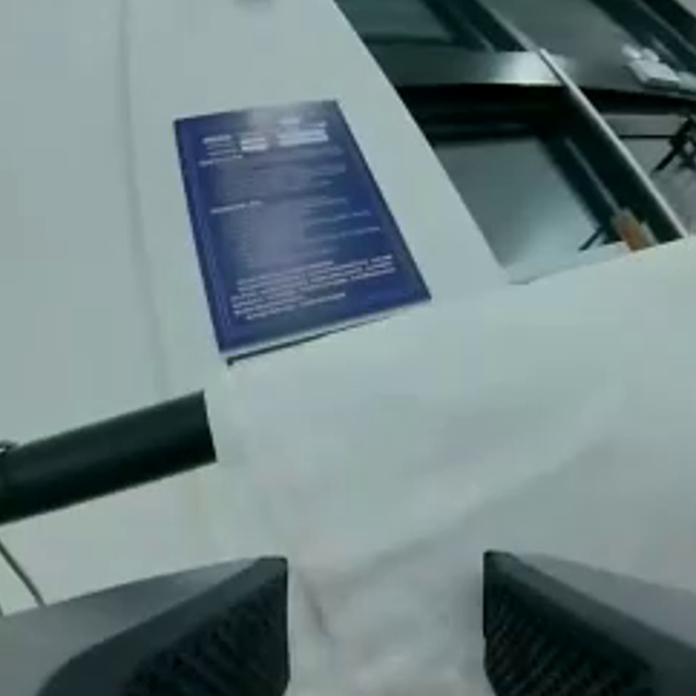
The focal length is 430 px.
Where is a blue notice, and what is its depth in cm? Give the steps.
Pixel: (303, 222)
Edge pixels: (194, 243), (383, 195)
Span in pixels = √((383 − 194)² + (243 − 195)²) = 195 px
Real span ≈ 29.9 cm
Distance = focal length × real span / span in pixels = 430 × 29.9 / 195 = 65.9 cm
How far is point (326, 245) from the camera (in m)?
0.616
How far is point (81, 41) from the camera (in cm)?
73.6
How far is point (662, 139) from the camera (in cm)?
170.0
